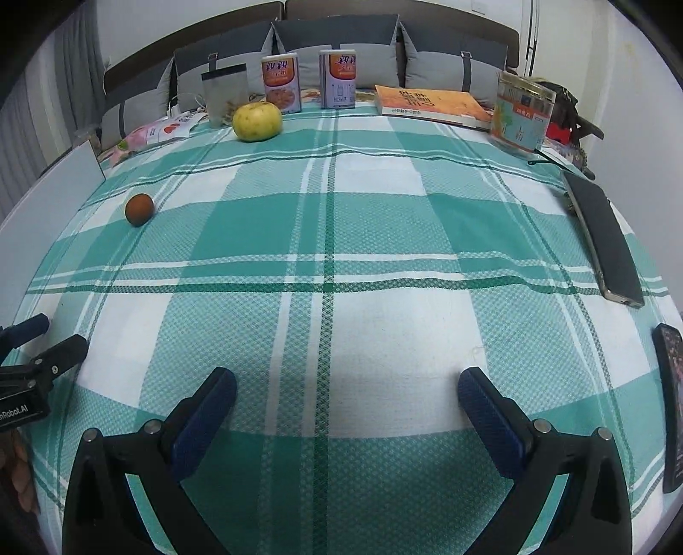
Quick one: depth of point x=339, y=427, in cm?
9.9 cm
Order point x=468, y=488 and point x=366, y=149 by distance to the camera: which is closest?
point x=468, y=488
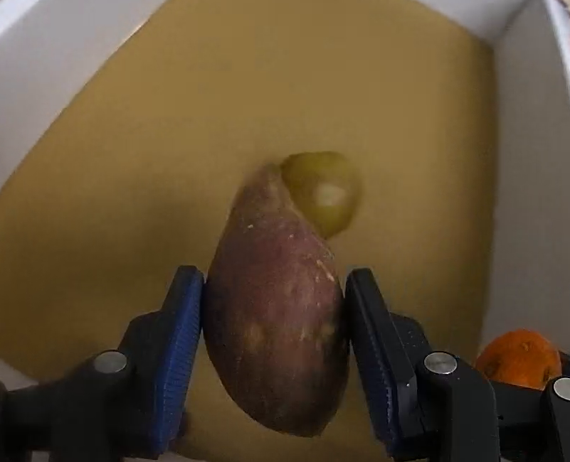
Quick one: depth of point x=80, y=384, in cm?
7.2 cm
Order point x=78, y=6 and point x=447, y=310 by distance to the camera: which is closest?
point x=78, y=6
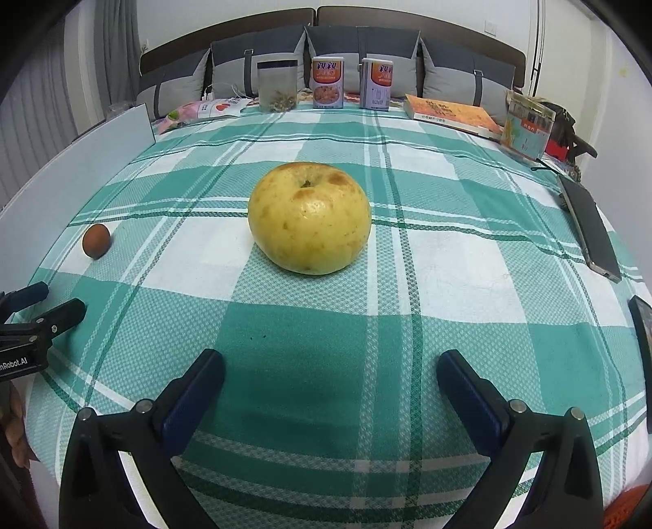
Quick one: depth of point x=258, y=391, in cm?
10.1 cm
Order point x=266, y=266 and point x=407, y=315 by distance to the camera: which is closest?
point x=407, y=315
